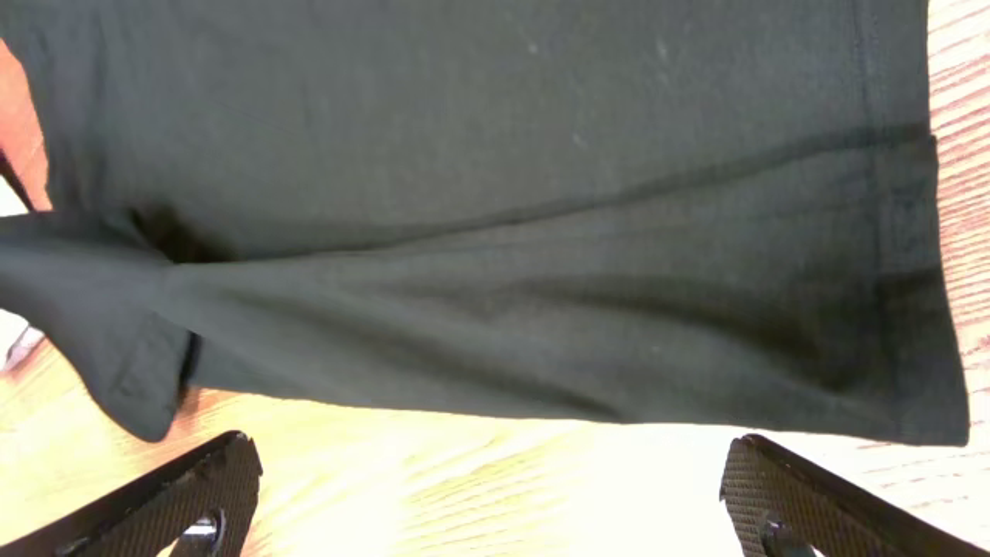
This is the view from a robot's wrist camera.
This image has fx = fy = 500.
**Question:** please estimate depth for the black fabric @ [511, 208]
(Unit: centimeters)
**Answer:** 25.8 centimetres

**Question:** In the left-right direction, how far is the black fabric @ [511, 208] from the fingers, in centimeters?
**Answer:** right 0.9 centimetres

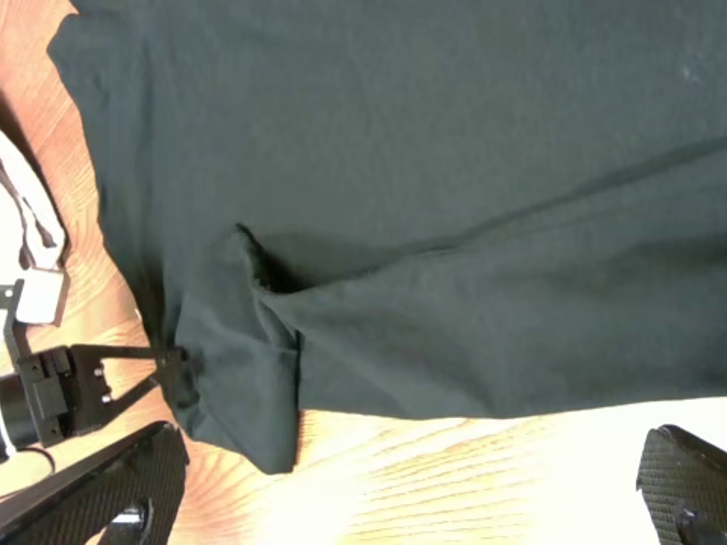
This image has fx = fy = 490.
**Question:** please estimate depth for the black fabric @ [496, 206]
(Unit: centimeters)
**Answer:** 26.5 centimetres

**Question:** In the left-right direction, how far is the black fabric @ [496, 206] from the fingers, in centimeters?
**Answer:** right 4.4 centimetres

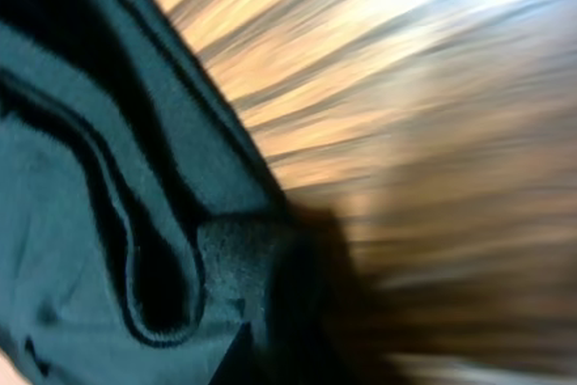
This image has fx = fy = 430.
**Question:** please estimate depth for the black fabric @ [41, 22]
(Unit: centimeters)
**Answer:** 8.4 centimetres

**Question:** In the left-right direction, how far is the black fabric from the fingers, in centimeters?
**Answer:** left 4.8 centimetres

